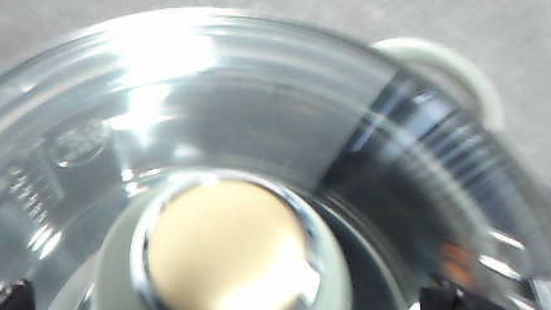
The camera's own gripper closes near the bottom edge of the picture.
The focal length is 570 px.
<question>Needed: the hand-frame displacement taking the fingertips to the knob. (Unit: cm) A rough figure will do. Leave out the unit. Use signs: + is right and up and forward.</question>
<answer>(0, 0, 1)</answer>
